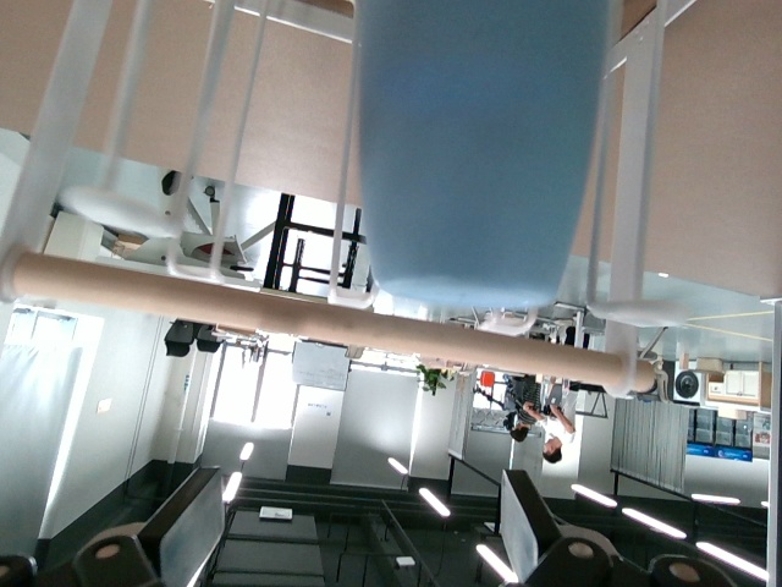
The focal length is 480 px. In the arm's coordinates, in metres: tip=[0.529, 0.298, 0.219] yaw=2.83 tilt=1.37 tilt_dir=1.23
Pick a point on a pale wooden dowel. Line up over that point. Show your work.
Pale wooden dowel: pixel (42, 275)
Where the gripper would land: (385, 339)
Offset right in the image: about -0.106 m
Offset up in the image: about 0.030 m
Image right, in the arm's axes = (cos(yaw), sin(yaw)) = (cos(2.83), sin(2.83)) = (-0.952, 0.307)
Image up, in the arm's axes = (-sin(yaw), cos(yaw)) = (-0.307, -0.952)
Move = offset right * image right + offset up * image up = -0.106 * (-0.952, 0.307) + 0.030 * (-0.307, -0.952) = (0.092, -0.061) m
Goal = tip + move = (0.529, 0.298) + (0.092, -0.061) = (0.621, 0.237) m
Distance to move = sqrt(0.092^2 + (-0.061)^2) = 0.110 m
Lined up before the move (within 0.02 m)? 0.110 >= 0.02, so no
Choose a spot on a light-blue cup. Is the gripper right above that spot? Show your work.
Light-blue cup: pixel (479, 91)
Where the gripper would land: (385, 339)
Offset right in the image: about 0.017 m
Offset up in the image: about 0.049 m
Image right, in the arm's axes = (cos(yaw), sin(yaw)) = (cos(2.83), sin(2.83)) = (-0.952, 0.307)
Image up, in the arm's axes = (-sin(yaw), cos(yaw)) = (-0.307, -0.952)
Move = offset right * image right + offset up * image up = 0.017 * (-0.952, 0.307) + 0.049 * (-0.307, -0.952) = (-0.031, -0.041) m
Goal = tip + move = (0.529, 0.298) + (-0.031, -0.041) = (0.498, 0.257) m
Distance to move = sqrt((-0.031)^2 + (-0.041)^2) = 0.051 m
Lined up (within 0.02 m)? 0.051 >= 0.02, so no
